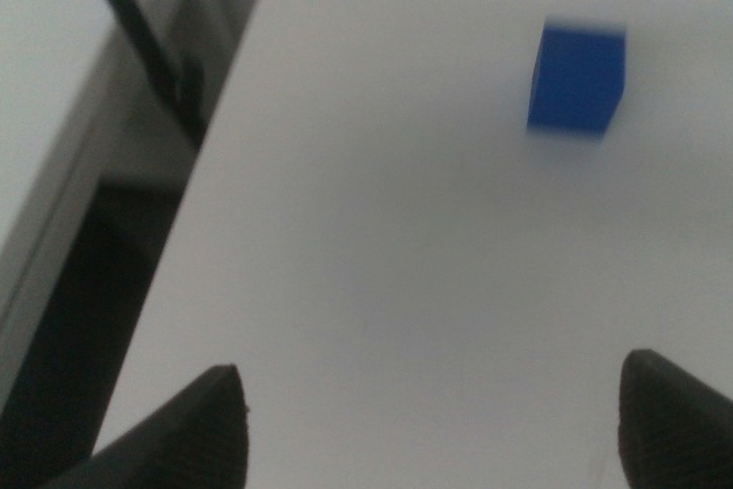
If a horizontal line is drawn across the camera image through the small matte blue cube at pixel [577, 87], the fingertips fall below it.
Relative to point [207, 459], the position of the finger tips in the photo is higher.
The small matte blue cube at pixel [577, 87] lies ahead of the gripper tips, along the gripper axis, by 0.25 metres.
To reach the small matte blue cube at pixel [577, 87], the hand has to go right.
